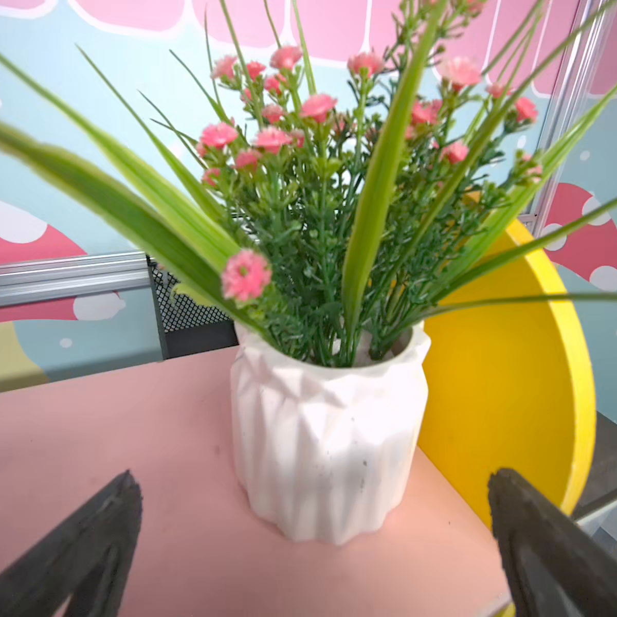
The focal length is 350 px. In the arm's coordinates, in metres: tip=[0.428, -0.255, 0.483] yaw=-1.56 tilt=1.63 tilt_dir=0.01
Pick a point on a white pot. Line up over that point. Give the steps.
White pot: at (327, 427)
Where the gripper would land: below the image
Offset right in the image ≈ 0.005 m
Offset up in the image ≈ 0.029 m
Image right, in the arm's axes = (cos(yaw), sin(yaw)) = (cos(-1.56), sin(-1.56)) = (0.011, -1.000)
Image up, in the arm's axes = (-sin(yaw), cos(yaw)) = (1.000, 0.011)
Move = offset right × image right + offset up × image up = 0.005 × (0.011, -1.000) + 0.029 × (1.000, 0.011) = (0.029, -0.005) m
New position = tip + move = (0.428, -0.255) + (0.029, -0.005) = (0.457, -0.260) m
Distance to move = √(0.029² + (-0.005)²) = 0.029 m
Already lined up (within 0.02 m)? 0.029 ≥ 0.02, so no
